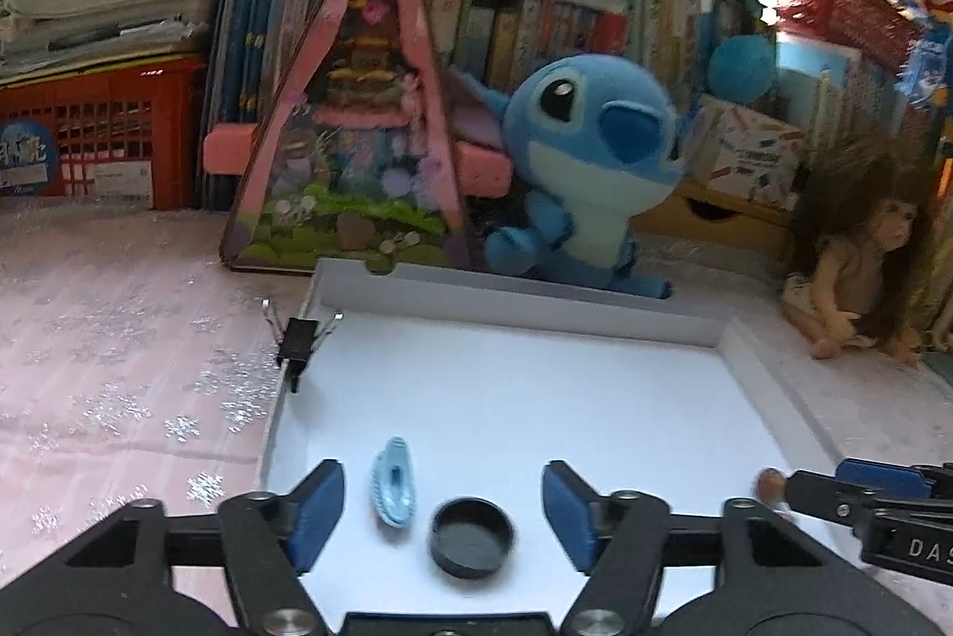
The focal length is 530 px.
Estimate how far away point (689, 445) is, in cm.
27.9
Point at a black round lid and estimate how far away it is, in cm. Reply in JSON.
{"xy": [471, 534], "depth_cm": 20.1}
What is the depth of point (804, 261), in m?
0.477
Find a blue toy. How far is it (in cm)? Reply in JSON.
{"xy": [592, 132], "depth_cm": 33.4}
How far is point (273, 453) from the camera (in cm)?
19.5
